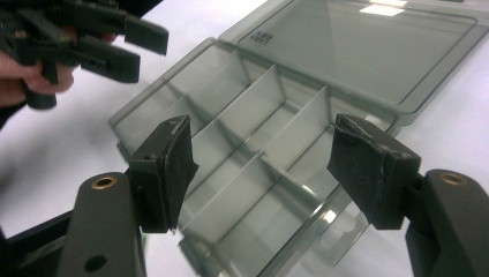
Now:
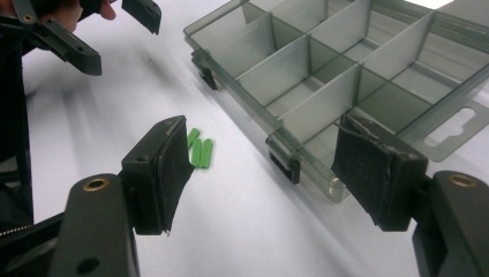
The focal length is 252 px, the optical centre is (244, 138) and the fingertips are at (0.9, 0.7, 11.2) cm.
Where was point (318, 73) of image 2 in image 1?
[242, 148]
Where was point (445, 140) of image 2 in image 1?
[341, 237]
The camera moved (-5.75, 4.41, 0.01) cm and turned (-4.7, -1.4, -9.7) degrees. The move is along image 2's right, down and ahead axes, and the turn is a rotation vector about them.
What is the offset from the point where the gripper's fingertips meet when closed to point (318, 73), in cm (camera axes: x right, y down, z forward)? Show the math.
Match in image 1: (242, 148)
Lens distortion: small
Without the rotation = (242, 148) rotated by (4.7, 1.4, 9.7) degrees = (248, 127)
Disparity in x = 248 - 318 = -70 px
Pixels from centre = 248 - 244 = 4 px
Depth = (focal length * move right - pixels from centre * move ahead) / disparity = (252 * (-5.75) - 4 * 0.01) / (-70) = (-1449 - 0.04) / (-70) = -1449.04 / (-70) = 20.7 cm
Right of the camera = (x - centre x) * depth / focal length = (318 - 244) * 20.7 / 252 = 6.1 cm
Down from the camera = (y - centre y) * depth / focal length = (73 - 138) * 20.7 / 252 = -5.3 cm
From the fingertips = (right, down, depth) - fingertips = (6.1, -5.3, 20.7) - (0.9, 0.7, 11.2) = (5.2, -6.0, 9.5) cm
Between the fingers? no
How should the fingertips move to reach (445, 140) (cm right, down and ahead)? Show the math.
Match in image 1: (341, 237)
Lens distortion: small
Without the rotation = (341, 237) rotated by (4.7, 1.4, 9.7) degrees = (329, 230)
Disparity in x = 329 - 445 = -116 px
Pixels from centre = 329 - 244 = 85 px
Depth = (focal length * move right - pixels from centre * move ahead) / disparity = (252 * (-5.75) - 85 * 0.01) / (-116) = (-1449 - 0.85) / (-116) = -1449.85 / (-116) = 12.5 cm
Right of the camera = (x - centre x) * depth / focal length = (445 - 244) * 12.5 / 252 = 10.0 cm
Down from the camera = (y - centre y) * depth / focal length = (140 - 138) * 12.5 / 252 = 0.1 cm
From the fingertips = (right, down, depth) - fingertips = (10.0, 0.1, 12.5) - (0.9, 0.7, 11.2) = (9.1, -0.6, 1.3) cm
Between the fingers? no
